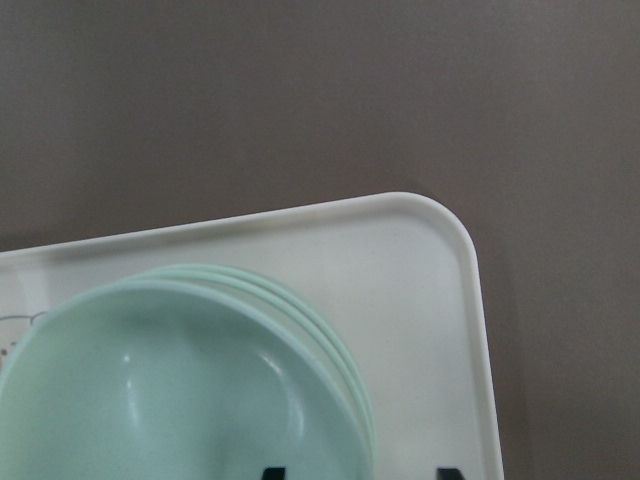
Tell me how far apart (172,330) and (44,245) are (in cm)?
10.1

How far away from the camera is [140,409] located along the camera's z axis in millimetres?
203

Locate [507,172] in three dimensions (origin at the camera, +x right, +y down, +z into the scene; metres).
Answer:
(0.083, -0.029, 0.206)

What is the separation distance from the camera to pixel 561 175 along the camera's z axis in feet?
0.665

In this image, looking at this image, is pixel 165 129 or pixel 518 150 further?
pixel 165 129

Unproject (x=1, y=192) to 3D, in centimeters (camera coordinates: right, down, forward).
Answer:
(-17.3, -2.5, 24.9)

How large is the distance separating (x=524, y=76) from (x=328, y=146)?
0.298 feet

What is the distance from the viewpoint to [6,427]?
18.1cm

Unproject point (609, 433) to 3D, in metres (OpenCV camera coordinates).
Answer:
(0.132, 0.089, 0.211)

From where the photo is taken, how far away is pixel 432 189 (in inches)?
8.35

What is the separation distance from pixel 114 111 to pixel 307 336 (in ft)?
0.487

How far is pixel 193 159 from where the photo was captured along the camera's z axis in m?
0.229

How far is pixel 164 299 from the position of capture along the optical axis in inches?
7.87

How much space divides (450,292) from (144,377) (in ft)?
0.468

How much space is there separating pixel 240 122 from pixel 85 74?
8.6 cm

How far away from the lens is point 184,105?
0.227m

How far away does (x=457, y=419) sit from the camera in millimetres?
219

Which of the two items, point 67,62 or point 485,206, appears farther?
point 67,62

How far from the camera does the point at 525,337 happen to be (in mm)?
212

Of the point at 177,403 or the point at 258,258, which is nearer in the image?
the point at 177,403

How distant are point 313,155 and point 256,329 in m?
0.085
